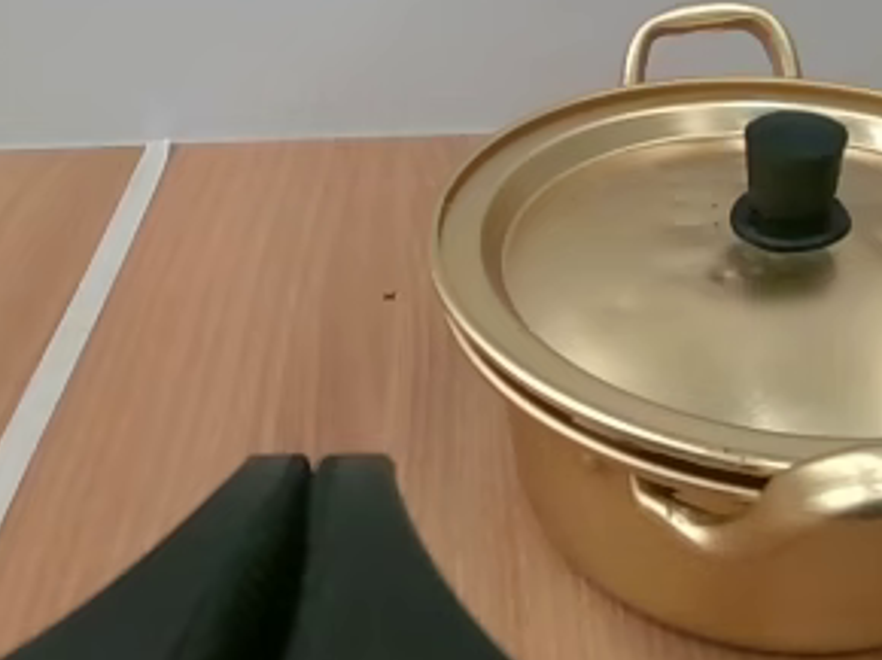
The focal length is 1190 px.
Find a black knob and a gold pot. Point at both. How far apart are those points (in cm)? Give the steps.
Black knob: at (792, 150), depth ≈ 26.3 cm
Gold pot: at (813, 354), depth ≈ 24.5 cm
Offset across the image ≈ 4.4 cm
Depth offset = 26.3 - 24.5 = 1.8 cm
Distance = sqrt(offset across the image^2 + depth offset^2) = sqrt(4.4^2 + 1.8^2) = 4.8 cm
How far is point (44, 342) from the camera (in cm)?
38.7
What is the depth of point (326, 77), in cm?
48.9
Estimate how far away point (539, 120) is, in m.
0.335
